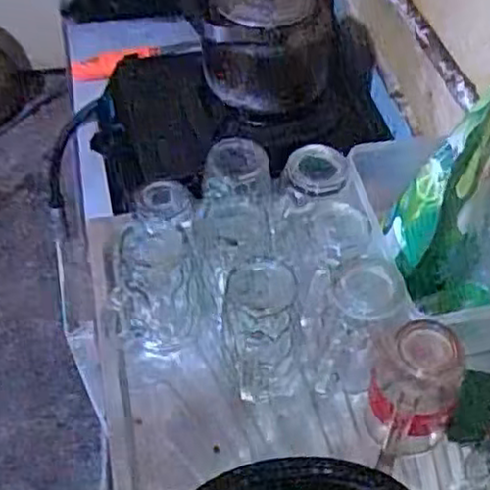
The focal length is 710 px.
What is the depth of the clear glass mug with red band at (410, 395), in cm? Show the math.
Endpoints: (432, 319), (396, 454)
Actual size ≈ 12.4 cm
Size in the image = √((432 − 396)² + (454 − 319)²) = 140 px
Depth = focal length × actual size ÷ size in the image = 710 × 12.4 ÷ 140 = 62.9 cm
